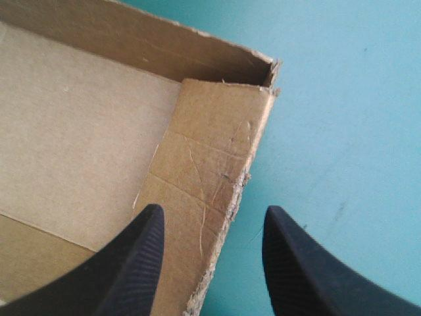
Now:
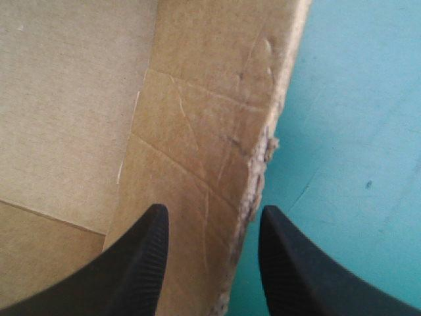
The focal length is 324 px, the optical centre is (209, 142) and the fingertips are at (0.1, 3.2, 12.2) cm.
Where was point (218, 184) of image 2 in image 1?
[212, 201]
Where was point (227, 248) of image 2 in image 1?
[216, 236]
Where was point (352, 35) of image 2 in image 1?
[298, 125]
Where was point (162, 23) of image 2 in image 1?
[181, 103]
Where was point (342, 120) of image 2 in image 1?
[289, 180]
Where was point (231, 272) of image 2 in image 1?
[218, 249]
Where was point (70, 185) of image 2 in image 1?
[83, 212]
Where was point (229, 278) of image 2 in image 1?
[216, 254]
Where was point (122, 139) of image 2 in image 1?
[131, 179]
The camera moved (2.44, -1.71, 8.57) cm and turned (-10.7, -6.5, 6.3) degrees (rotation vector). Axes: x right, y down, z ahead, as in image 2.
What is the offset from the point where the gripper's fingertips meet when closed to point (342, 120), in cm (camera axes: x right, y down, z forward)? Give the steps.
Match in image 1: (289, 180)
Lens distortion: small
Corrected for the turn = (289, 180) rotated by (10.7, 6.5, -6.3) degrees = (330, 108)
Parallax in x = 330 - 342 = -12 px
Pixels from centre = 330 - 209 = 121 px
Depth = (focal length * move right - pixels from centre * move ahead) / parallax = (324 * 2.44 - 121 * 8.57) / (-12) = (790.56 - 1036.97) / (-12) = -246.41 / (-12) = 20.5 cm
Right of the camera = (x - centre x) * depth / focal length = (342 - 209) * 20.5 / 324 = 8.4 cm
Down from the camera = (y - centre y) * depth / focal length = (120 - 142) * 20.5 / 324 = -1.4 cm
From the fingertips = (right, down, depth) - fingertips = (8.4, -1.4, 20.5) - (0.1, 3.2, 12.2) = (8.3, -4.6, 8.3) cm
Would the fingertips close on that exact spot? no
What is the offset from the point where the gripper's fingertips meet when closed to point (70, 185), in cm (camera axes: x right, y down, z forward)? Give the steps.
Match in image 1: (83, 212)
Lens distortion: small
Corrected for the turn = (83, 212) rotated by (10.7, 6.5, -6.3) degrees = (131, 160)
Parallax in x = 131 - 70 = 61 px
Pixels from centre = 131 - 209 = -78 px
Depth = (focal length * move right - pixels from centre * move ahead) / parallax = (324 * 2.44 - (-78) * 8.57) / 61 = (790.56 - (-668.46)) / 61 = 1459.02 / 61 = 23.9 cm
Right of the camera = (x - centre x) * depth / focal length = (70 - 209) * 23.9 / 324 = -10.3 cm
Down from the camera = (y - centre y) * depth / focal length = (185 - 142) * 23.9 / 324 = 3.2 cm
From the fingertips = (right, down, depth) - fingertips = (-10.3, 3.2, 23.9) - (0.1, 3.2, 12.2) = (-10.4, 0.0, 11.7) cm
Would the fingertips close on that exact spot? no
